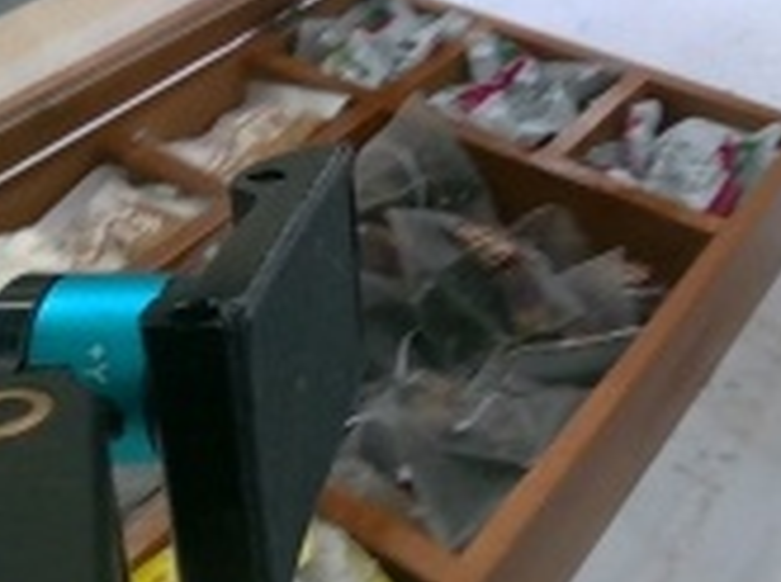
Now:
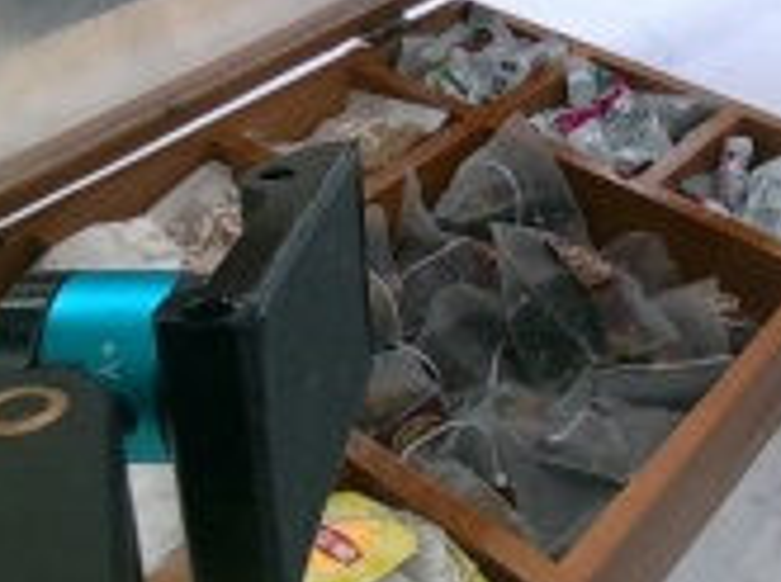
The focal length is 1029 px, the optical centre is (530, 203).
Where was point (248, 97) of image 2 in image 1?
[141, 97]
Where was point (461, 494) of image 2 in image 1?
[361, 493]
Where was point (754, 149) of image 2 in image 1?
[663, 112]
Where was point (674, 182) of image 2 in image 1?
[578, 153]
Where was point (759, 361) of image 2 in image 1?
[667, 329]
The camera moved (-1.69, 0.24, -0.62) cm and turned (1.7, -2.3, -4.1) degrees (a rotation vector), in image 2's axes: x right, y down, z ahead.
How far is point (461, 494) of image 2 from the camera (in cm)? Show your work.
In image 1: (361, 493)
Lens distortion: small
With the camera's turn undone = (361, 493) rotated by (-1.7, 2.3, 4.1) degrees = (380, 513)
Parallax in x = 380 - 461 = -81 px
Pixels from centre = 380 - 530 = -150 px
Depth = (focal length * move right - pixels from centre * move ahead) / parallax = (1029 * (-1.69) - (-150) * (-0.62)) / (-81) = (-1739.01 - 93) / (-81) = -1832.01 / (-81) = 22.6 cm
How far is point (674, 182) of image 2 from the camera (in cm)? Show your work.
In image 1: (578, 153)
Lens distortion: small
With the camera's turn undone = (578, 153) rotated by (-1.7, 2.3, 4.1) degrees = (622, 188)
Parallax in x = 622 - 674 = -52 px
Pixels from centre = 622 - 530 = 92 px
Depth = (focal length * move right - pixels from centre * move ahead) / parallax = (1029 * (-1.69) - 92 * (-0.62)) / (-52) = (-1739.01 - (-57.04)) / (-52) = -1681.97 / (-52) = 32.3 cm
